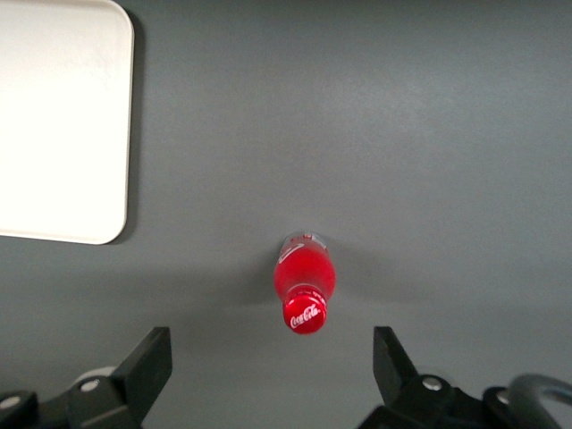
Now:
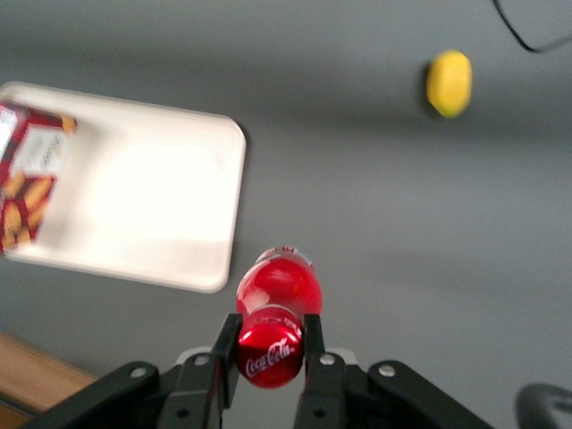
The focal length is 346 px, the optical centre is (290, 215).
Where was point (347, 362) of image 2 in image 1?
on the gripper
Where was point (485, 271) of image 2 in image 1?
[477, 174]
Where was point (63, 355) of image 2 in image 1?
out of view
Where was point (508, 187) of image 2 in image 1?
[496, 51]
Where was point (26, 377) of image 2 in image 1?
out of view
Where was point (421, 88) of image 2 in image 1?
out of view
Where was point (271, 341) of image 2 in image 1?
moved
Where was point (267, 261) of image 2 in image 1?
moved
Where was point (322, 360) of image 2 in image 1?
on the gripper
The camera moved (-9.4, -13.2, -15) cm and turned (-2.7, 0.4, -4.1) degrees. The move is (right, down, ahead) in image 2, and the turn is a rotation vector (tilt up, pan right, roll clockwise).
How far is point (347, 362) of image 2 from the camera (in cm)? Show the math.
Same point in image 1: it moves with the camera, so can't triangulate
Depth ≈ 10.8 cm
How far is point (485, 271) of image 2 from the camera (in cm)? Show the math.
Same point in image 1: (477, 174)
Lens distortion: small
Corrected for the turn = (477, 174) rotated by (2.7, -0.4, 4.1) degrees = (478, 171)
Shift in y = 171 − 271 = -100 px
Pixels from centre = 171 − 215 = -44 px
Depth = (focal length × move down − pixels from centre × move ahead) / shift = (346 × (-13.2) − (-44) × (-15)) / (-100) = (-4567.2 − 660) / (-100) = -5227.2 / (-100) = 52.3 cm
